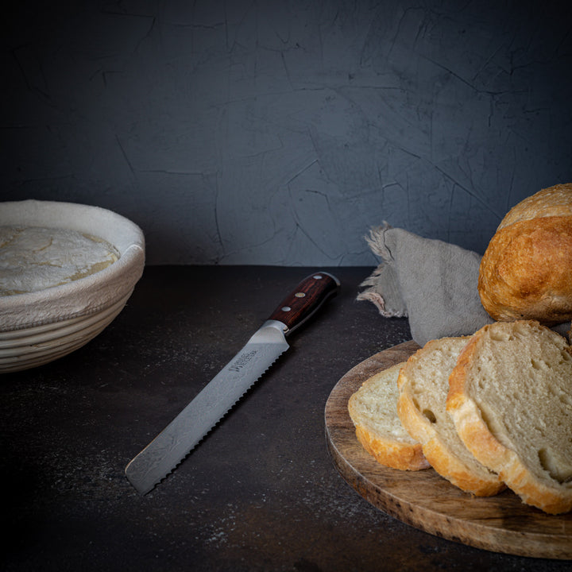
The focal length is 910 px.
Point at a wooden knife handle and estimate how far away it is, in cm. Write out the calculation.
Position in the image: (306, 299)
Edge pixels: (279, 321), (333, 276)
Size in pixels = √((333 − 279)² + (321 − 276)²) = 70 px
Actual size ≈ 7.9 cm
Distance from the camera = focal length × actual size / size in pixels = 910 × 7.9 / 70 = 102.7 cm
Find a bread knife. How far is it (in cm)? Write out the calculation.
Position in the image: (229, 383)
Edge pixels: (134, 486), (331, 275)
Size in pixels = √((331 − 134)² + (486 − 275)²) = 289 px
Actual size ≈ 28.0 cm
Distance from the camera = focal length × actual size / size in pixels = 910 × 28.0 / 289 = 88.2 cm
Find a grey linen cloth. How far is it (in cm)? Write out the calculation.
Position in the image: (424, 284)
Edge pixels: (367, 240), (485, 324)
Size in pixels = √((485 − 367)² + (324 − 240)²) = 145 px
Actual size ≈ 16.1 cm
Distance from the camera = focal length × actual size / size in pixels = 910 × 16.1 / 145 = 101.0 cm
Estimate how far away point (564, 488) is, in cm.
72.2
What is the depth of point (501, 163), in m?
1.176
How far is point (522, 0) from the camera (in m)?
1.111
